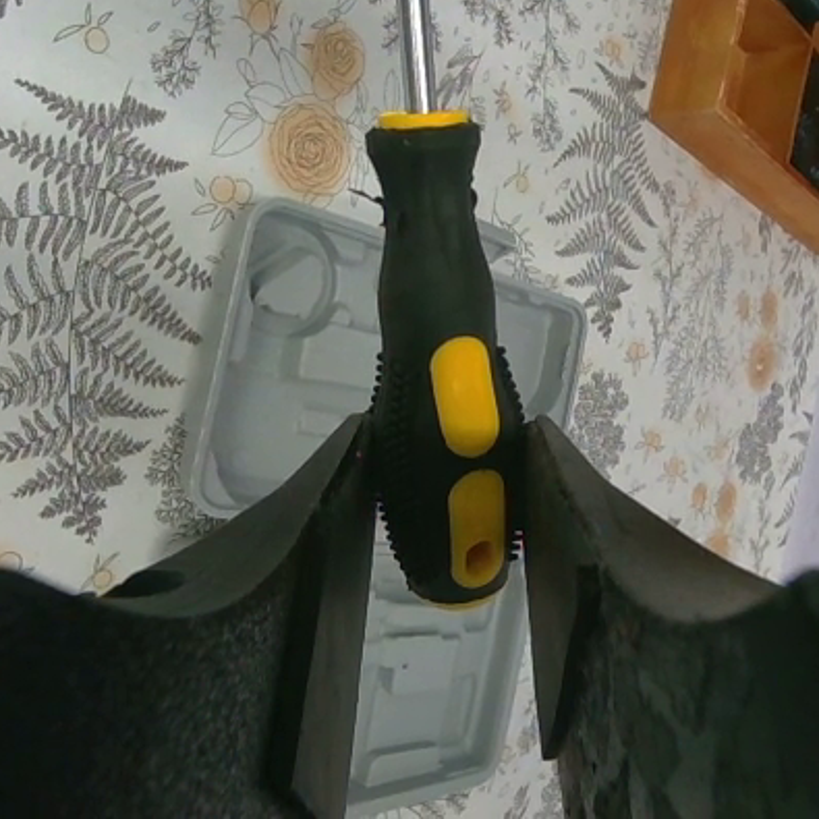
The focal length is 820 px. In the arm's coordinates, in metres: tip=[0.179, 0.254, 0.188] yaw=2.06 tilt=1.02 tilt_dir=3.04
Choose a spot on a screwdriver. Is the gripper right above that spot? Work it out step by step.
Screwdriver: at (448, 415)
Spot straight below the gripper: (108, 350)
Offset right in the image ≈ -0.016 m (as if seen from straight overhead; perspective puts the point's pixel right of the landing spot)
Offset up in the image ≈ 0.008 m (as if seen from straight overhead; perspective puts the point's pixel below the landing spot)
Image right, in the arm's axes = (cos(yaw), sin(yaw)) = (cos(2.06), sin(2.06)) = (-0.470, 0.883)
Image up, in the arm's axes = (-sin(yaw), cos(yaw)) = (-0.883, -0.470)
Move = offset right · image right + offset up · image up = -0.016 · (-0.470, 0.883) + 0.008 · (-0.883, -0.470) = (0.000, -0.018) m
New position = tip + move = (0.179, 0.254) + (0.000, -0.018) = (0.179, 0.236) m
Distance to move = √(0.000² + (-0.018)²) = 0.018 m
Lined up (within 0.02 m)? 0.018 < 0.02, so yes
